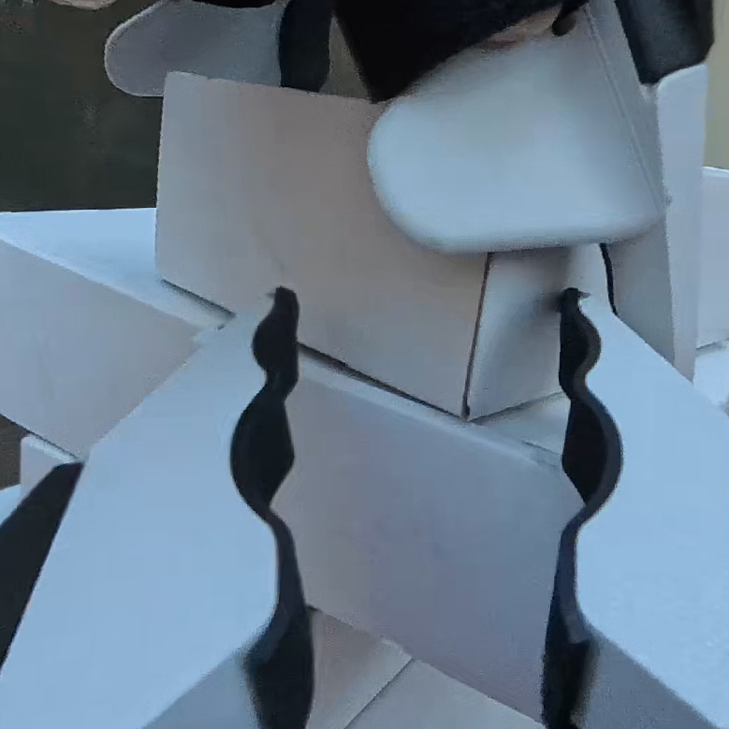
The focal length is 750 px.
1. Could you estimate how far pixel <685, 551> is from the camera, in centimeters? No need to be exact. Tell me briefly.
The distance from the camera to pixel <685, 551> is 8 cm.
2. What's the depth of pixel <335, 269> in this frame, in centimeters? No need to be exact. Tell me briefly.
Measured from the camera, pixel <335, 269> is 15 cm away.
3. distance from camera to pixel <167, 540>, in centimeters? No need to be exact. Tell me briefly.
From the viewpoint of this photo, pixel <167, 540> is 8 cm away.
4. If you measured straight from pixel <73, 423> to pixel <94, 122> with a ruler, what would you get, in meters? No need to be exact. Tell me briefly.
The straight-line distance between pixel <73, 423> and pixel <94, 122> is 3.18 m.
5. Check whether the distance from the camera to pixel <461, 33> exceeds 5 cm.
Yes
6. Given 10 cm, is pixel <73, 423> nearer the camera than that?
No
